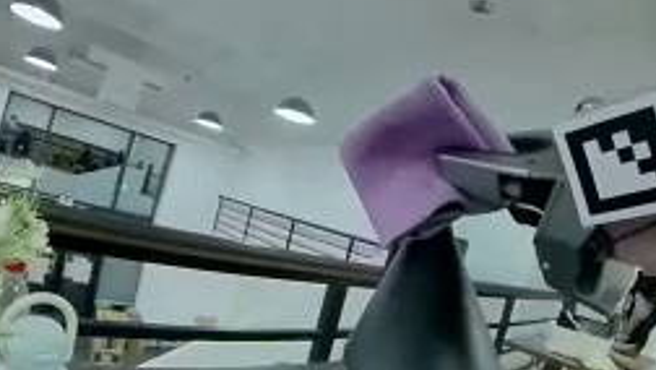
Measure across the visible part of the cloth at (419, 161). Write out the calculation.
Actual size ≈ 12.9 cm
Endpoints: (362, 200), (486, 117)
Size in the image = √((486 − 362)² + (200 − 117)²) = 149 px
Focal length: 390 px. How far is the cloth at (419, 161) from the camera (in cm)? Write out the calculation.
Distance from the camera = focal length × actual size / size in the image = 390 × 12.9 / 149 = 33.8 cm
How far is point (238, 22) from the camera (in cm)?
437.4
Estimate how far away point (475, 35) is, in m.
3.991
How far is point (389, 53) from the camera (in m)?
4.619
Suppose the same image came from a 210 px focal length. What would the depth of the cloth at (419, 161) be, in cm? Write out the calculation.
Distance from the camera = focal length × actual size / size in the image = 210 × 12.9 / 149 = 18.2 cm
